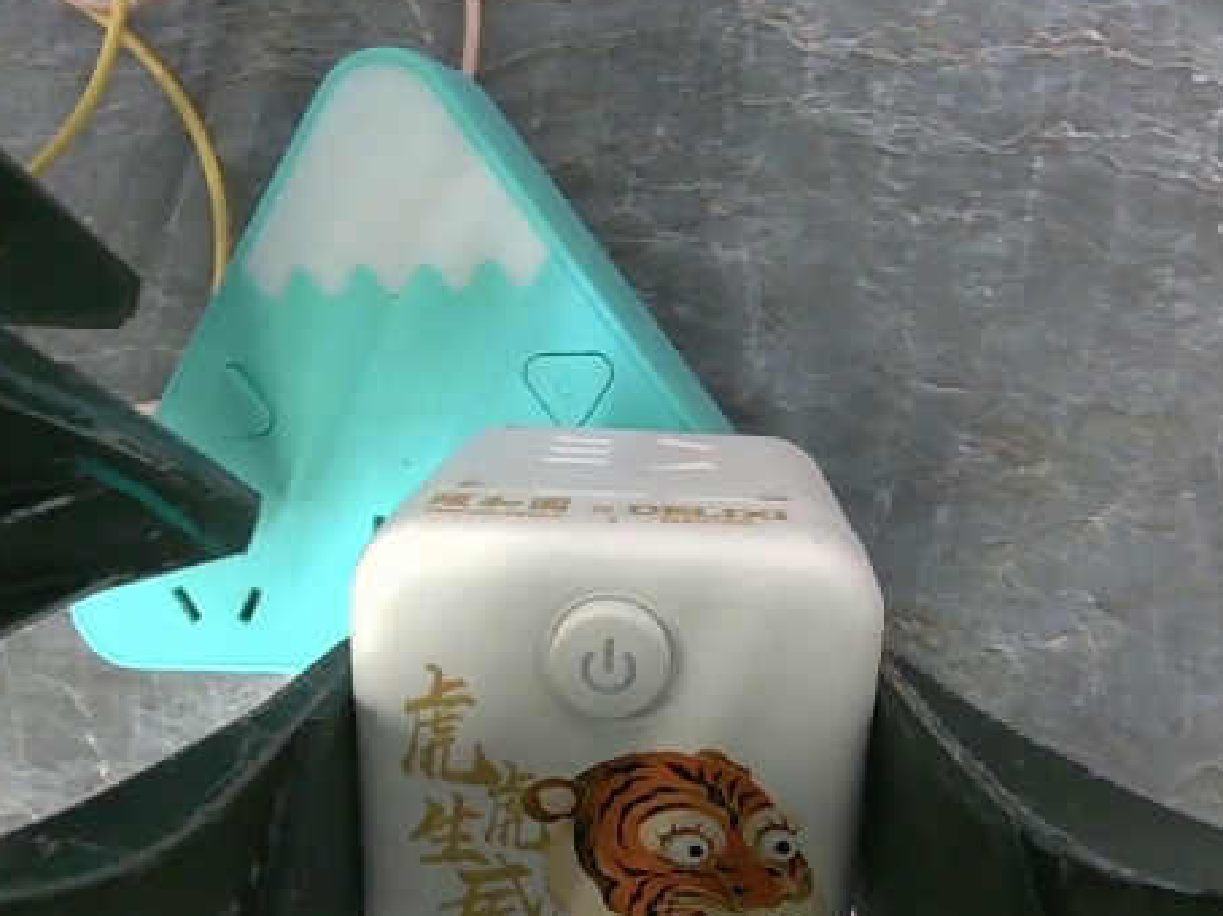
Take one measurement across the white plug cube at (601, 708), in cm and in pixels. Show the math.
Actual span ~ 5.5 cm
Opposite edges: (356, 696), (870, 723)
Span in pixels = sqrt((870 - 356)**2 + (723 - 696)**2) = 515 px
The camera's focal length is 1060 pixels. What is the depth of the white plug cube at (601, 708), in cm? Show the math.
Depth = focal length * actual span / span in pixels = 1060 * 5.5 / 515 = 11.3 cm
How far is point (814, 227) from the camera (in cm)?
22.1
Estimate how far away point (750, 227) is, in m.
0.223
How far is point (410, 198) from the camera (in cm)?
18.6
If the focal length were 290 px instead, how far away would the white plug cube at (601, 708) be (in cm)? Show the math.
Depth = focal length * actual span / span in pixels = 290 * 5.5 / 515 = 3.1 cm
